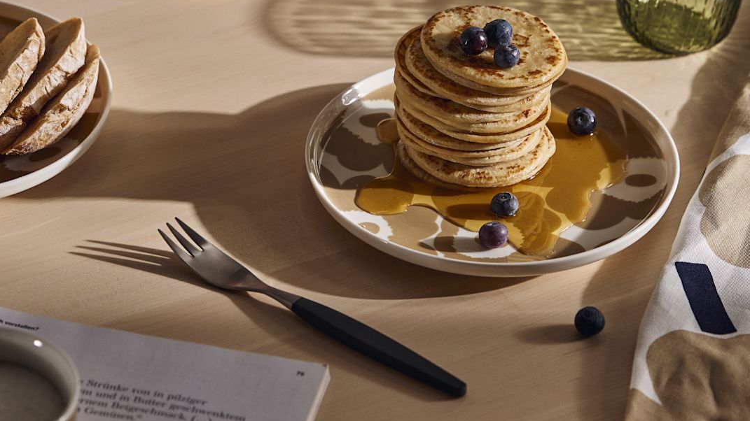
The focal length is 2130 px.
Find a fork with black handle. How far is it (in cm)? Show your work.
Position in the image: (306, 310)
Edges: (160, 233), (463, 394)
Size in pixels = √((463 − 160)² + (394 − 233)²) = 343 px
True size ≈ 17.2 cm
Distance from the camera = focal length × true size / size in pixels = 2130 × 17.2 / 343 = 106.8 cm
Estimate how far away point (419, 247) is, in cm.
110.6
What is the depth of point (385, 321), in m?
1.08
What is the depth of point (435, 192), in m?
1.14
